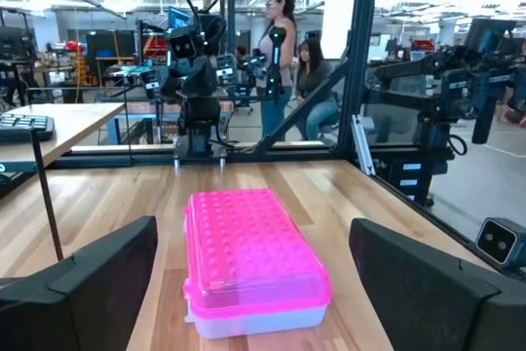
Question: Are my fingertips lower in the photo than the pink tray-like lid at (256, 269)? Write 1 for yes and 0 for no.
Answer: 0

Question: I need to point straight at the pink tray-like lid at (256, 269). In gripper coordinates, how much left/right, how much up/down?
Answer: 1.1 centimeters right; 11.6 centimeters down

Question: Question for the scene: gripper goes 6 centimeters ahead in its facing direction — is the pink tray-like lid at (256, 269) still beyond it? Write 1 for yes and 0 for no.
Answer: 1

